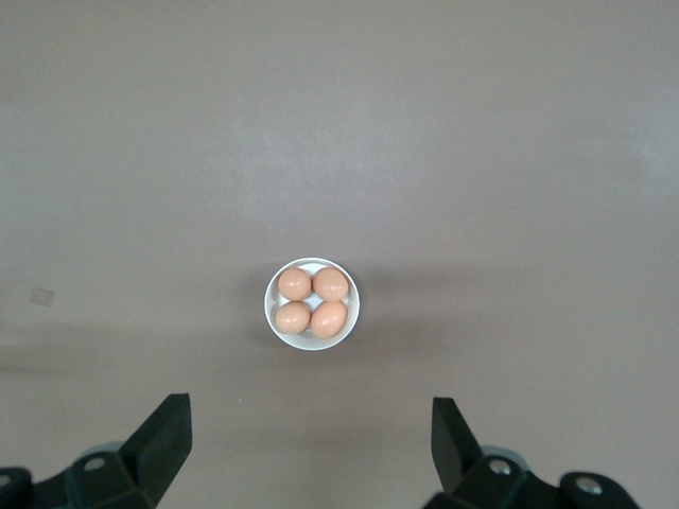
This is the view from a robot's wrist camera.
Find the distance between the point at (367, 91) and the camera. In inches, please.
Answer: 21.1
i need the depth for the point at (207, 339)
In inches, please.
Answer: 22.3
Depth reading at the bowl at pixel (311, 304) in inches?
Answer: 21.6
